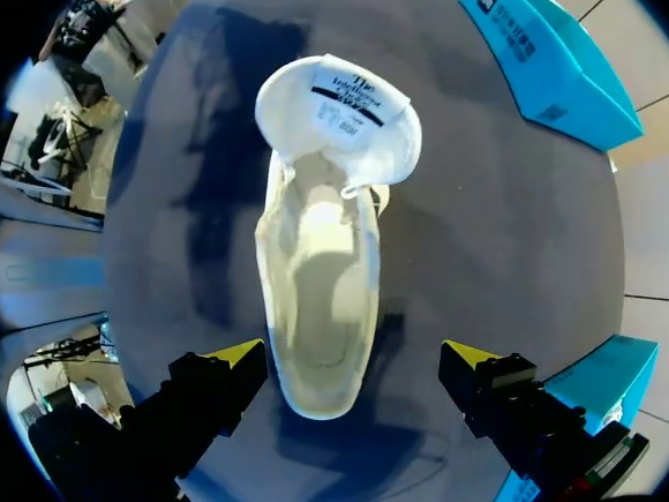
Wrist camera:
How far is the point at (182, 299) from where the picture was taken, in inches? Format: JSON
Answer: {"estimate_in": 9.3}
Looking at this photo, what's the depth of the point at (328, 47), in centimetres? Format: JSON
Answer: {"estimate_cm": 25.0}
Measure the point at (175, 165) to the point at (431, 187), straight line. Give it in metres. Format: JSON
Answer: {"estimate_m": 0.307}
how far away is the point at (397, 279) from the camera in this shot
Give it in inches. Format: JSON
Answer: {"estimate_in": 9.3}
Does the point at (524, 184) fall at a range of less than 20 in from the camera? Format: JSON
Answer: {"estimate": true}
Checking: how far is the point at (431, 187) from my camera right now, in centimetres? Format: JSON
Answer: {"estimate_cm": 23.9}
